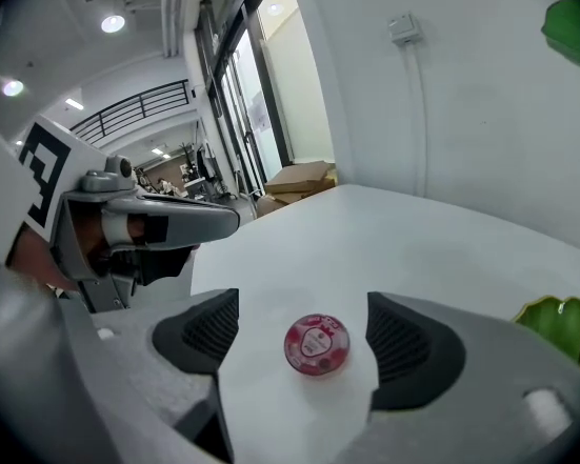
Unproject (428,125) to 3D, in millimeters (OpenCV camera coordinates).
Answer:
(397, -295, 299)

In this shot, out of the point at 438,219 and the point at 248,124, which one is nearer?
the point at 438,219

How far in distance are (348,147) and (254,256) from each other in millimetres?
540

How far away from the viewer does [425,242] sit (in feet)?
0.769

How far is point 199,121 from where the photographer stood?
3.222 meters

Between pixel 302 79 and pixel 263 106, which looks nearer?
pixel 302 79

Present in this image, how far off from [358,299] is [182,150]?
5.249 metres

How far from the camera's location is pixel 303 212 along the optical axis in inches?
19.07

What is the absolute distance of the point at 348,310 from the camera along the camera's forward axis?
0.191 metres

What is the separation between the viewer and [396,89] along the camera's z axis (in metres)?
0.310

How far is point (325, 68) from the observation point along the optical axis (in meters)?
0.418

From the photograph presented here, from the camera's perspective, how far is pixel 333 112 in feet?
1.694

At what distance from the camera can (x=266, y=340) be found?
18.6cm

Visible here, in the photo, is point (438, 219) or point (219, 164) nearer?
point (438, 219)

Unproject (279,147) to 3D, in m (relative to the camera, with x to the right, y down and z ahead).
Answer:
(-0.113, -0.847, 1.469)

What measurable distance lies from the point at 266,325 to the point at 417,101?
64.1 centimetres

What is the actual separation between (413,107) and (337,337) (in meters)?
0.583

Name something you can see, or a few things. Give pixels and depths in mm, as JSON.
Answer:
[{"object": "white counter", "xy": [400, 233], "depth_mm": 279}]
